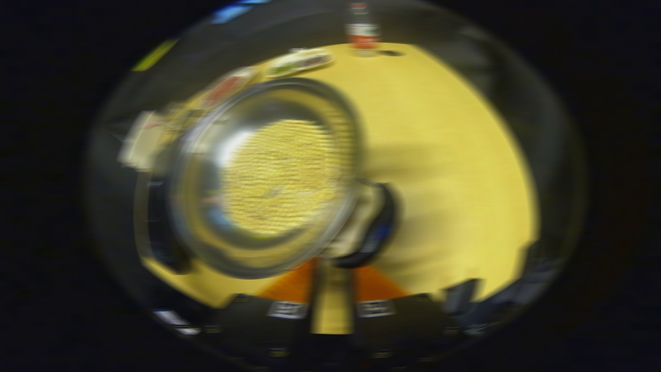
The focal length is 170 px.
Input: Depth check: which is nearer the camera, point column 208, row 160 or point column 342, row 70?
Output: point column 208, row 160
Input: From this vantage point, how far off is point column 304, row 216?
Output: roughly 0.190 m
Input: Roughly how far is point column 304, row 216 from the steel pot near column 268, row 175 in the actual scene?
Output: roughly 0.083 m
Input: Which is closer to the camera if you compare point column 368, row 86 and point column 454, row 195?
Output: point column 454, row 195
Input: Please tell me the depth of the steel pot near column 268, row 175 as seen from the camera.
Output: roughly 0.215 m
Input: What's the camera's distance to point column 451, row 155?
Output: roughly 0.189 m
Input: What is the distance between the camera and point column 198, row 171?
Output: roughly 0.216 m
